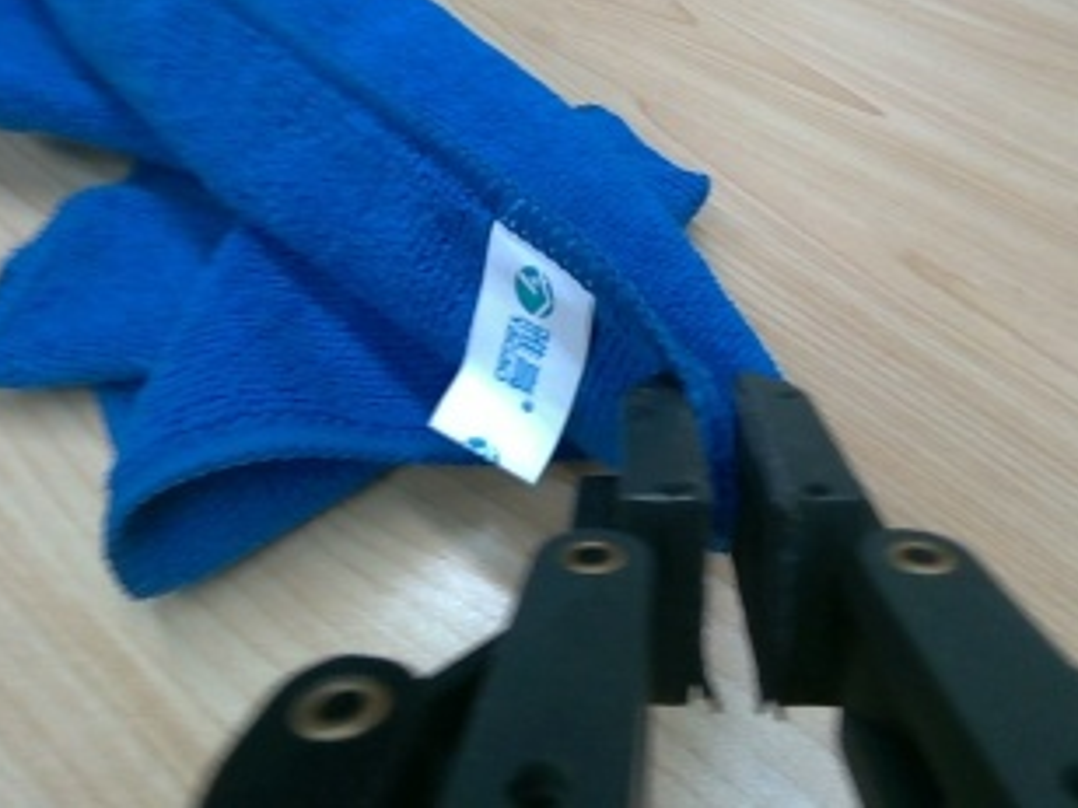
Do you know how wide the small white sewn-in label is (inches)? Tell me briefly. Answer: About 0.7 inches across.
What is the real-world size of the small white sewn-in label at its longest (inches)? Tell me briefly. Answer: Somewhere around 1.2 inches.
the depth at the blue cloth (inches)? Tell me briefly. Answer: 5.2 inches.
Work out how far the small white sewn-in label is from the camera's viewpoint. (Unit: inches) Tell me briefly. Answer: Maybe 4.4 inches.
